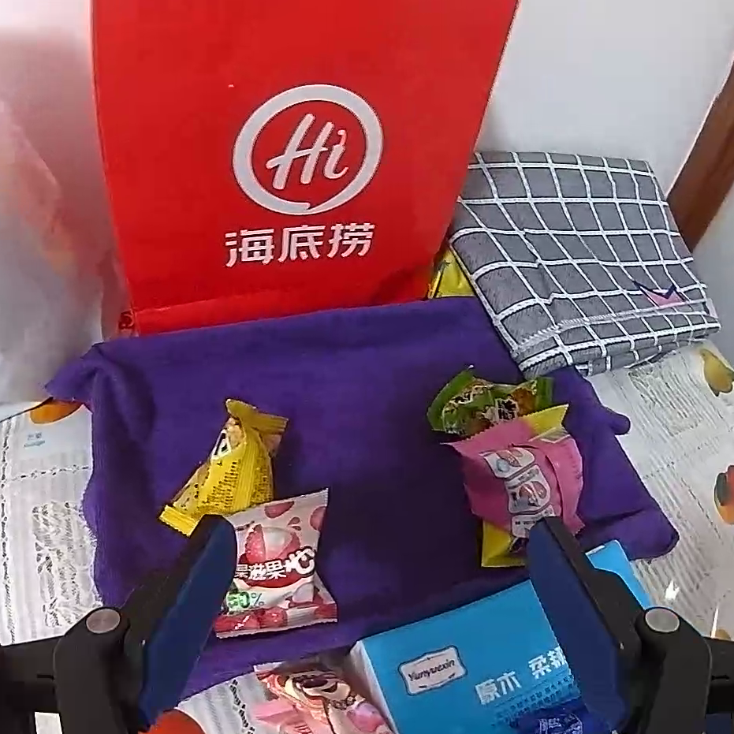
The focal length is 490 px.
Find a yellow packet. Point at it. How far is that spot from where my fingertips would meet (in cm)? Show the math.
Where the fingertips would meet: at (379, 522), depth: about 13.1 cm
Yellow packet: at (234, 480), depth: about 23.2 cm
Forward = object depth - fingertip depth = 23.2 - 13.1 = 10.1 cm
Right of the fingertips: about -7.2 cm
Down from the fingertips: about 0.7 cm
Straight-line distance = sqrt(forward^2 + right^2 + down^2) = sqrt(10.1^2 + (-7.2)^2 + 0.7^2) = 12.4 cm
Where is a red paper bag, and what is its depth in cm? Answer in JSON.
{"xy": [292, 106], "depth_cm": 21.7}
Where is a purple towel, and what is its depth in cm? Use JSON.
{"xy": [357, 377], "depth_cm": 34.7}
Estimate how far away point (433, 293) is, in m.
0.387
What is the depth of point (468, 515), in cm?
29.6
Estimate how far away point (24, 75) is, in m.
0.206
